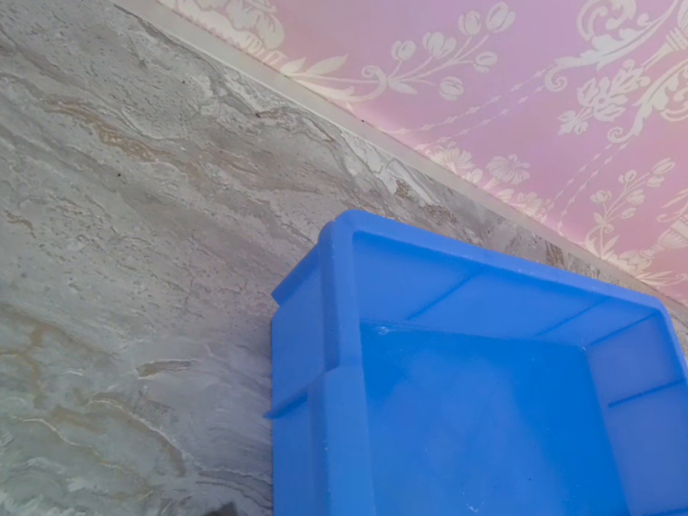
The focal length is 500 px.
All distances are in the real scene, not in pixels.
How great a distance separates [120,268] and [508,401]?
278 mm

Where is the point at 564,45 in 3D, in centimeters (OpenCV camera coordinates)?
(18.1, -16.7, 38.4)

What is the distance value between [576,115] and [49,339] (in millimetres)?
417

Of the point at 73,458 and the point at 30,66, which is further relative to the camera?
the point at 30,66

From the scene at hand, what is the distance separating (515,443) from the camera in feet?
1.23

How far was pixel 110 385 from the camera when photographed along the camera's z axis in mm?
273

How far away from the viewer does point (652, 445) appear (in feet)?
1.32

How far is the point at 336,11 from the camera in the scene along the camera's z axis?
39.6 centimetres

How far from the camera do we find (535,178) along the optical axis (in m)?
0.52

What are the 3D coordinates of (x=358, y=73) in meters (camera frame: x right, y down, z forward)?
(0.016, -0.147, 0.438)

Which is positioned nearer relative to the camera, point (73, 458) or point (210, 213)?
point (73, 458)

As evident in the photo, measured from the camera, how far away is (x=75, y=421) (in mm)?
261

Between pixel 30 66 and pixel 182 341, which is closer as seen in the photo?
pixel 182 341

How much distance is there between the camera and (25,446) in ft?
0.82

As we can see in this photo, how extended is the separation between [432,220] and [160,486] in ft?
0.90

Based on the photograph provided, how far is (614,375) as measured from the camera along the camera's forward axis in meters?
0.45

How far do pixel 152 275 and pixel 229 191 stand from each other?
73 mm

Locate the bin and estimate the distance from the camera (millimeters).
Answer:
(330, 348), 227 millimeters
